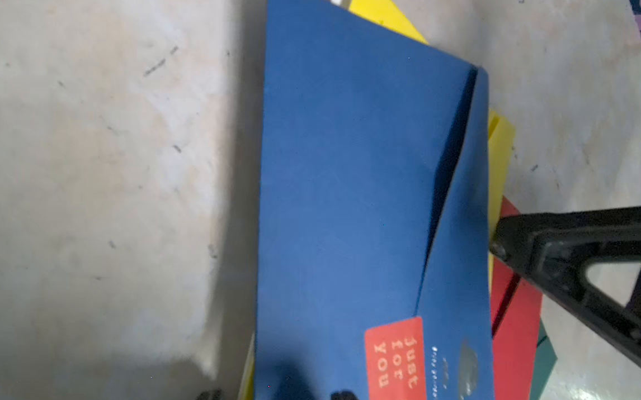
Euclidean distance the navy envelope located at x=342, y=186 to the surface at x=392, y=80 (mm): 42
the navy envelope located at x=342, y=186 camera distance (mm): 106
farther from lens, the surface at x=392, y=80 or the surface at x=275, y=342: surface at x=392, y=80
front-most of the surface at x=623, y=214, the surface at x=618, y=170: surface at x=623, y=214
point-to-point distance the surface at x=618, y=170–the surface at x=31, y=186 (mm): 338
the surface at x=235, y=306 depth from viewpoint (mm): 100
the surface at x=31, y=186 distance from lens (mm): 73
